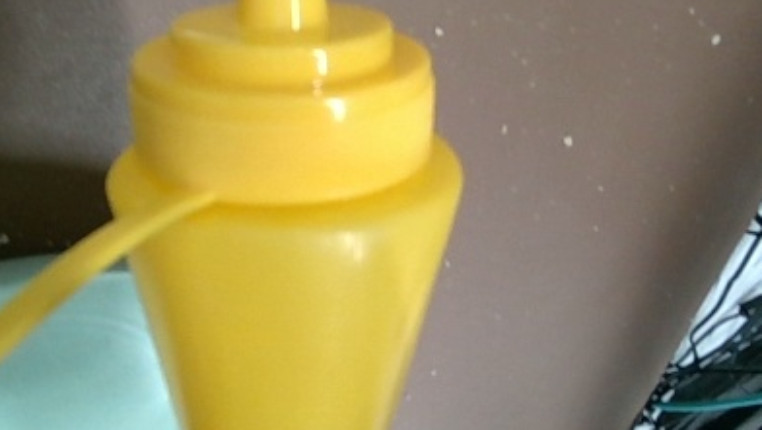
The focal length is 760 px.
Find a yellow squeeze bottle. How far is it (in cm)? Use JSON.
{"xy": [282, 104], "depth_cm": 8.4}
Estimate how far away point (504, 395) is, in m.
0.510
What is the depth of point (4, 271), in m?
0.181
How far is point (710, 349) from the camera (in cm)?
75.3
